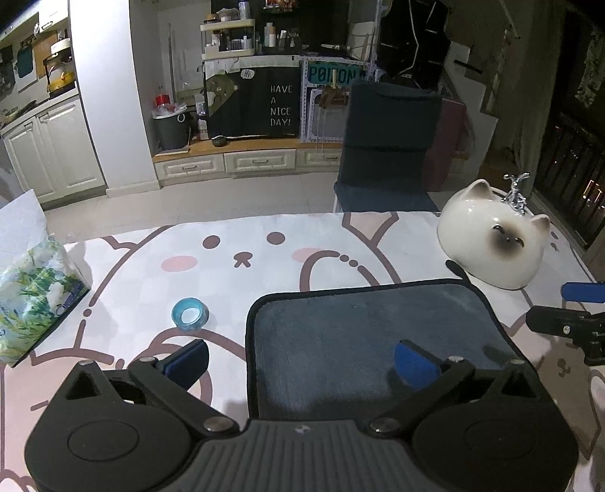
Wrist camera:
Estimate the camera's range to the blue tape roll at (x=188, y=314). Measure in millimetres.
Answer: About 291 millimeters.
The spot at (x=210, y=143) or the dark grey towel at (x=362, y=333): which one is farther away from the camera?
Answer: The spot at (x=210, y=143).
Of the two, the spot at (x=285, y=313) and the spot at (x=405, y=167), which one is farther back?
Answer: The spot at (x=405, y=167).
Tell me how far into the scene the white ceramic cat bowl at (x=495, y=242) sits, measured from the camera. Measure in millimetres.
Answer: About 304 millimeters.
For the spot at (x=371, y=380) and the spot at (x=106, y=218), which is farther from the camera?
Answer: The spot at (x=106, y=218).
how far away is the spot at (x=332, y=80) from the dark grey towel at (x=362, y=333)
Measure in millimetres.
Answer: About 1719 millimeters.
